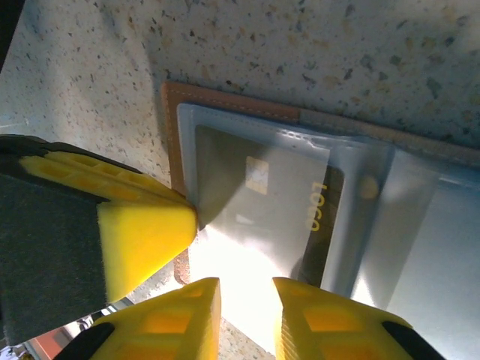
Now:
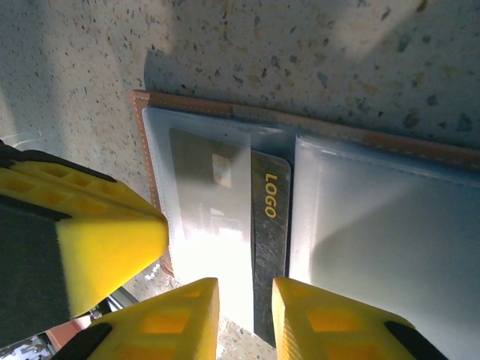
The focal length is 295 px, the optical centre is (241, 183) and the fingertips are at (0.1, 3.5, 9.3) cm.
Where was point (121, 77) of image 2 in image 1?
[142, 66]
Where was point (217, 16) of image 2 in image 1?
[292, 2]
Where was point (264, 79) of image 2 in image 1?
[346, 82]
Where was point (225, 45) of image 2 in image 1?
[297, 37]
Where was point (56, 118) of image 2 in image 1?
[50, 107]
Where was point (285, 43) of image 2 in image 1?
[386, 40]
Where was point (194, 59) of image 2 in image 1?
[249, 51]
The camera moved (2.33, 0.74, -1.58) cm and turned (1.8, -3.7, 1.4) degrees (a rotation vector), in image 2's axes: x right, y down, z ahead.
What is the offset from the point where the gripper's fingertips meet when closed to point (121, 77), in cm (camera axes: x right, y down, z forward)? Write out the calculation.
Match in image 1: (142, 66)
Lens distortion: small
Without the rotation = (142, 66) rotated by (-1.8, 3.7, -1.4) degrees = (161, 81)
Disparity in x = 161 - 121 = 40 px
Pixels from centre = 161 - 241 = -80 px
Depth = (focal length * move right - pixels from centre * move ahead) / disparity = (295 * 2.33 - (-80) * (-1.58)) / 40 = (687.35 - 126.4) / 40 = 560.95 / 40 = 14.0 cm
Right of the camera = (x - centre x) * depth / focal length = (121 - 241) * 14.0 / 295 = -5.7 cm
Down from the camera = (y - centre y) * depth / focal length = (77 - 183) * 14.0 / 295 = -5.0 cm
Offset = (right, down, depth) - fingertips = (-5.7, -5.0, 14.0) - (0.1, 3.5, 9.3) = (-5.8, -8.5, 4.7) cm
Between the fingers? no
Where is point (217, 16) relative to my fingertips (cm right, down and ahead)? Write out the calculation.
Match in image 1: (292, 2)
Lens distortion: small
Without the rotation = (292, 2) rotated by (-1.8, 3.7, -1.4) degrees = (306, 11)
Disparity in x = 306 - 217 = 89 px
Pixels from centre = 306 - 241 = 65 px
Depth = (focal length * move right - pixels from centre * move ahead) / disparity = (295 * 2.33 - 65 * (-1.58)) / 89 = (687.35 - (-102.7)) / 89 = 790.05 / 89 = 8.9 cm
Right of the camera = (x - centre x) * depth / focal length = (217 - 241) * 8.9 / 295 = -0.7 cm
Down from the camera = (y - centre y) * depth / focal length = (16 - 183) * 8.9 / 295 = -5.0 cm
Offset = (right, down, depth) - fingertips = (-0.7, -5.0, 8.9) - (0.1, 3.5, 9.3) = (-0.8, -8.5, -0.4) cm
Between the fingers? no
